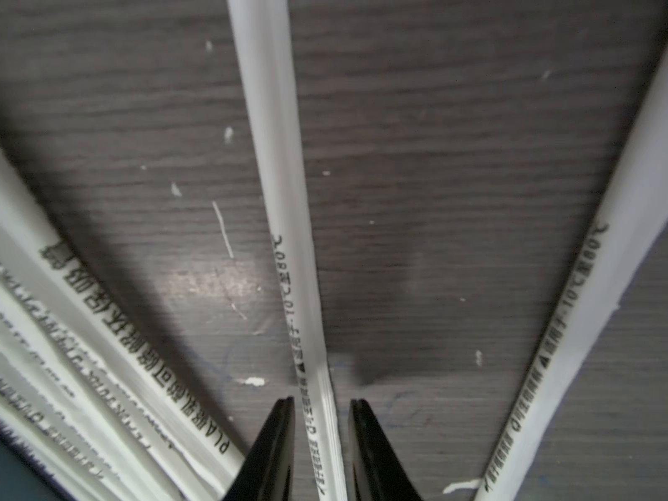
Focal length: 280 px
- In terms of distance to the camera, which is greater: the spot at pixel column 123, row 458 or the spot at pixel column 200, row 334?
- It would be the spot at pixel column 123, row 458.
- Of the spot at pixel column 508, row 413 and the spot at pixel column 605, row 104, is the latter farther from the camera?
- Nope
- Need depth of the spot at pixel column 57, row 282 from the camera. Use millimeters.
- 78 millimetres from the camera.
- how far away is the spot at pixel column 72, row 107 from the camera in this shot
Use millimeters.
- Estimated at 68 millimetres.
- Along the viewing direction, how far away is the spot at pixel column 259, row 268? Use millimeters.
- About 85 millimetres from the camera.
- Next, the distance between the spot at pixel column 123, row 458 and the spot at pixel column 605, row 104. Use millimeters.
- 195 millimetres or so.
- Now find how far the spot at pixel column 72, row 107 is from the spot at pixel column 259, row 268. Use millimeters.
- 59 millimetres
